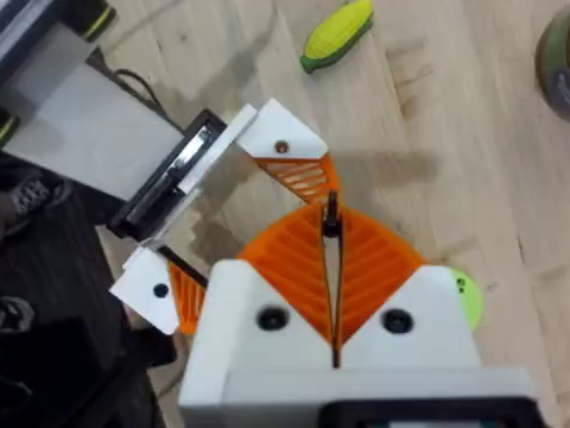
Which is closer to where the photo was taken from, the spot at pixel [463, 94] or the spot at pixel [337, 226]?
The spot at pixel [337, 226].

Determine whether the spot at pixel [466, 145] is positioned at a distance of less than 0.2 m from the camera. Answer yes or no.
No.

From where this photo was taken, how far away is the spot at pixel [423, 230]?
0.470 m.

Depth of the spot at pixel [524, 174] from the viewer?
0.452 m.

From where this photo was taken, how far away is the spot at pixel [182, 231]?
0.493 m.

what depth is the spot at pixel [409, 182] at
0.464 m.

